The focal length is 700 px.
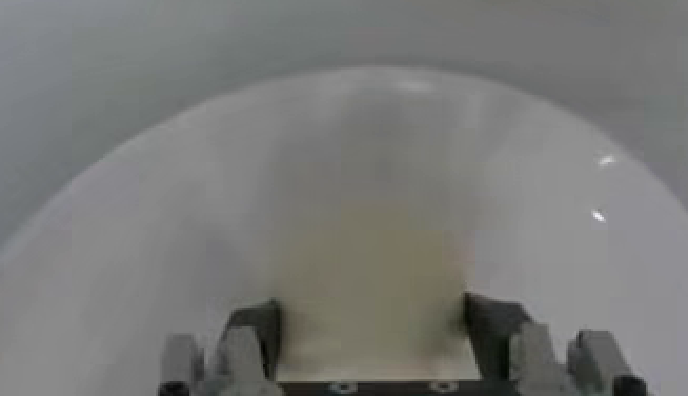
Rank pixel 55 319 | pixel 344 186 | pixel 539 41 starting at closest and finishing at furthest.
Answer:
pixel 55 319, pixel 344 186, pixel 539 41

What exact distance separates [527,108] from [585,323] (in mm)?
89

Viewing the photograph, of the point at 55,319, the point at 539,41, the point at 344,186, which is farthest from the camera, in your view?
the point at 539,41

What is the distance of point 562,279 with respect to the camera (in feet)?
0.859

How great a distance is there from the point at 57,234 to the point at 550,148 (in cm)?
16.4

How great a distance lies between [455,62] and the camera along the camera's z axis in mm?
256

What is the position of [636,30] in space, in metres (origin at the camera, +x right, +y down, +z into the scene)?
(0.117, -0.067, 0.273)

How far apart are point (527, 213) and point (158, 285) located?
0.131 m

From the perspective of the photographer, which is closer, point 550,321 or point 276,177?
point 276,177

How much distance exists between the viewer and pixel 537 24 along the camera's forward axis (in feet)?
0.862

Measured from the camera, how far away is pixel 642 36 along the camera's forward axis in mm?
274

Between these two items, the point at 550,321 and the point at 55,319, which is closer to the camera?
the point at 55,319

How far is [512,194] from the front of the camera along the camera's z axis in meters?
0.249

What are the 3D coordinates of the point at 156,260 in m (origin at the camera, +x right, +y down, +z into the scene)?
(-0.060, 0.020, 0.223)

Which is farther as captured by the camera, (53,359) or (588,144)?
(588,144)

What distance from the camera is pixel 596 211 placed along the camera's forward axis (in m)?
0.252

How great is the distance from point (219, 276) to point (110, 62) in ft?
0.262

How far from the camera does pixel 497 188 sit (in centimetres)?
24.8

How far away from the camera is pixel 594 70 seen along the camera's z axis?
270mm

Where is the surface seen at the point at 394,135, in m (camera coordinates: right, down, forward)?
(0.017, -0.021, 0.233)

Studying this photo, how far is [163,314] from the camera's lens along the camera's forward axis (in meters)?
0.229

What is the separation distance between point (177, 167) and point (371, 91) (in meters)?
0.066
